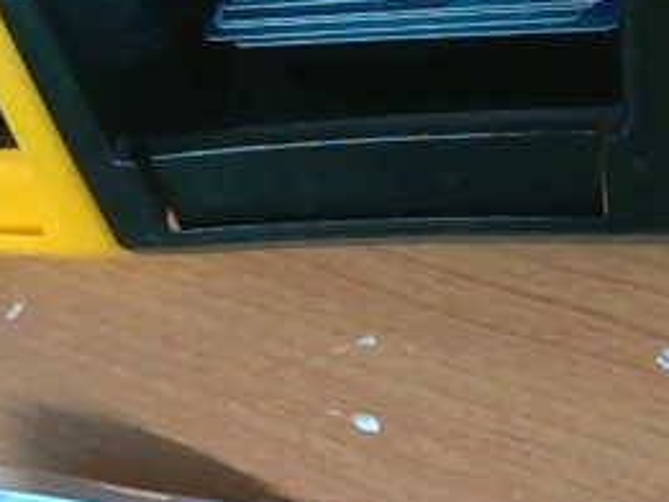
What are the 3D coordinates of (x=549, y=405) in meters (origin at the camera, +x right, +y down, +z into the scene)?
(0.046, 0.033, 0.211)

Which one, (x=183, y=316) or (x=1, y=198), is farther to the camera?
(x=183, y=316)

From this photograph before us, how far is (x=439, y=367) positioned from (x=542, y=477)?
32 mm

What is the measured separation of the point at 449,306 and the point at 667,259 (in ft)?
0.157

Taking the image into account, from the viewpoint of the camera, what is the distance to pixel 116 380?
0.253 m

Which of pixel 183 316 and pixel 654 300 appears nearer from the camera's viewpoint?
pixel 654 300

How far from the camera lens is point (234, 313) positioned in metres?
0.243

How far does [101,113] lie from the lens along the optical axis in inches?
7.78

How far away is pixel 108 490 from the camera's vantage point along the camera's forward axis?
0.234 m

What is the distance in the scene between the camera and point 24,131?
0.204m

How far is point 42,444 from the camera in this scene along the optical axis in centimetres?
25.9

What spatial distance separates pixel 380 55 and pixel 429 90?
0.014m

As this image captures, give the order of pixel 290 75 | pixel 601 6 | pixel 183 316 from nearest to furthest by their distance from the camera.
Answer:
pixel 601 6 → pixel 290 75 → pixel 183 316

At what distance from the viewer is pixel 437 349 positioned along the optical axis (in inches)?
8.75

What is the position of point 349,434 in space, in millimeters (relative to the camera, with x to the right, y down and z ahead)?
(4, 41, 227)

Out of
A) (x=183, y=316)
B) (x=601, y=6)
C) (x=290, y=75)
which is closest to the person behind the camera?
(x=601, y=6)

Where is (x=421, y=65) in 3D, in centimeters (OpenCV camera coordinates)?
(1.8, -3.9, 21.0)

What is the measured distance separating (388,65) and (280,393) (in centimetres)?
8.0

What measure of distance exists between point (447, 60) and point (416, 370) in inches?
2.69

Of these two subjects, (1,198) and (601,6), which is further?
(1,198)

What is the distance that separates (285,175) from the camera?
0.197 metres

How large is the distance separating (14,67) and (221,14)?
0.051m

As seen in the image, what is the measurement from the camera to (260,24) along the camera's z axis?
220 millimetres
